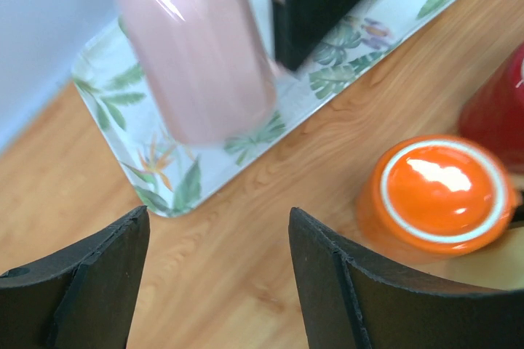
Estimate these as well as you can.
fingertip closer (the leaf-print tray near [175, 172] or the orange mug)	the orange mug
